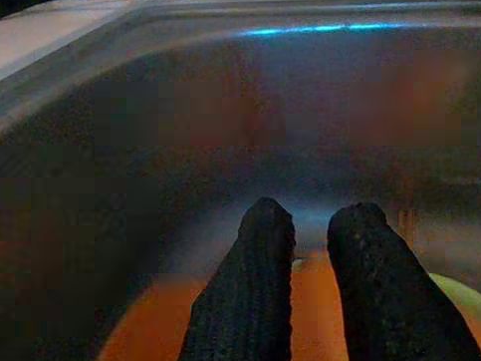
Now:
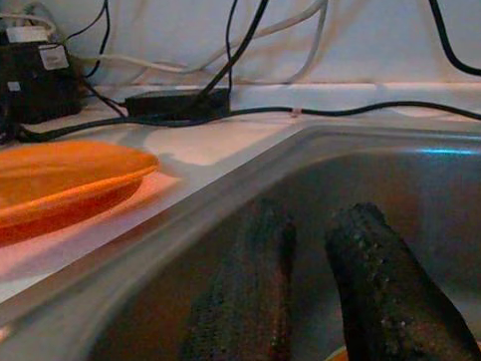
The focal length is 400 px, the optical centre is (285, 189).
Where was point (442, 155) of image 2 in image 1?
[298, 35]
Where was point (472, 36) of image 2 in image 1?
out of view
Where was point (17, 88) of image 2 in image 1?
out of view
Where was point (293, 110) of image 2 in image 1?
out of view
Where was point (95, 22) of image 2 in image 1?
out of view
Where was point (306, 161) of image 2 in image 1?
[113, 62]
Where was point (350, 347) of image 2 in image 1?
on the gripper
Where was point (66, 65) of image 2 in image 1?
out of view
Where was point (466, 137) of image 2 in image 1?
[328, 7]
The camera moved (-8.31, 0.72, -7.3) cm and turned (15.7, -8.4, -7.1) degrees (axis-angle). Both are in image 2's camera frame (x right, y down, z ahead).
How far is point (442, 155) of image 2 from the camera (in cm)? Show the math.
Match in image 1: (298, 35)
Lens distortion: small
Without the rotation = (298, 35) rotated by (-15.7, 8.4, 7.1) degrees = (367, 156)
Parallax in x = 367 − 442 = -75 px
Pixels from centre = 367 − 285 = 82 px
Depth = (focal length × move right − pixels from centre × move ahead) / parallax = (400 × (-8.31) − 82 × (-7.3)) / (-75) = (-3324 − (-598.6)) / (-75) = -2725.4 / (-75) = 36.3 cm
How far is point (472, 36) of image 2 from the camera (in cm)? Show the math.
Match in image 1: out of view, so can't triangulate
Depth ≈ 39.4 cm
